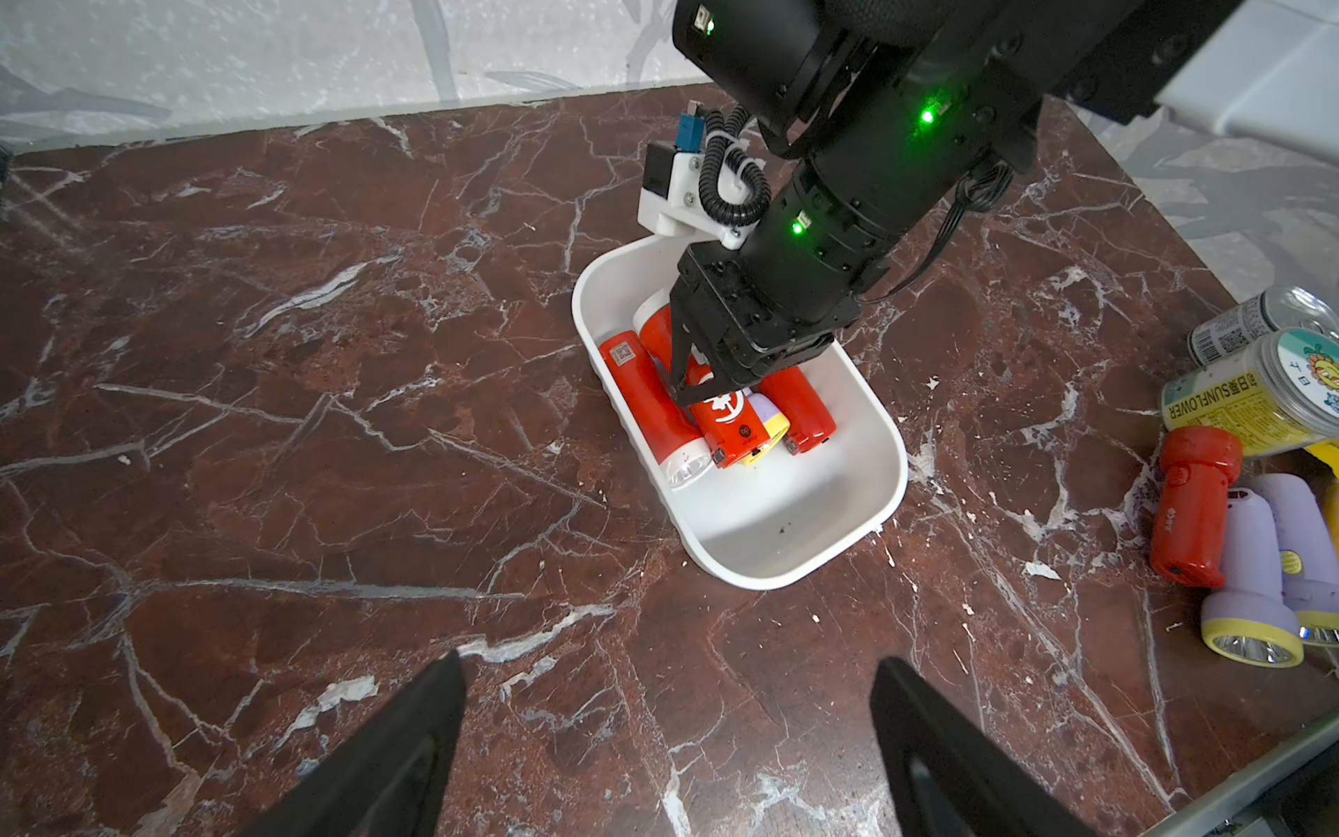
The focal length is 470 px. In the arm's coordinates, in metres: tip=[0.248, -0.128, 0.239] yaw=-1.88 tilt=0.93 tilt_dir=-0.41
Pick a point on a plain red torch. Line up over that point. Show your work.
Plain red torch: at (797, 410)
Spot straight below the gripper: (616, 665)
Offset right in the picture ≈ 0.125 m
Offset up in the picture ≈ 0.160 m
Picture right, in the arm's axes = (cos(yaw), sin(yaw)) = (cos(-1.88), sin(-1.88)) = (-0.304, -0.953)
Picture up, in the arm's axes = (-sin(yaw), cos(yaw)) = (0.953, -0.304)
Move = offset right * picture right + offset up * picture up = 0.125 * (-0.304, -0.953) + 0.160 * (0.953, -0.304) = (0.114, -0.168) m
Target = tip + move = (0.248, -0.128) + (0.114, -0.168) = (0.362, -0.296) m
Length of the move = sqrt(0.114^2 + (-0.168)^2) = 0.203 m
Lined up to begin with (within 0.02 m)? 0.203 >= 0.02, so no
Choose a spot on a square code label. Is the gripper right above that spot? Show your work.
Square code label: at (623, 355)
Spot straight below the gripper: (616, 665)
Offset right in the picture ≈ -0.006 m
Offset up in the picture ≈ 0.193 m
Picture right, in the arm's axes = (cos(yaw), sin(yaw)) = (cos(-1.88), sin(-1.88)) = (-0.304, -0.953)
Picture up, in the arm's axes = (-sin(yaw), cos(yaw)) = (0.953, -0.304)
Move = offset right * picture right + offset up * picture up = -0.006 * (-0.304, -0.953) + 0.193 * (0.953, -0.304) = (0.186, -0.053) m
Target = tip + move = (0.248, -0.128) + (0.186, -0.053) = (0.434, -0.181) m
Length of the move = sqrt(0.186^2 + (-0.053)^2) = 0.193 m
Lined up (within 0.02 m)? 0.193 >= 0.02, so no
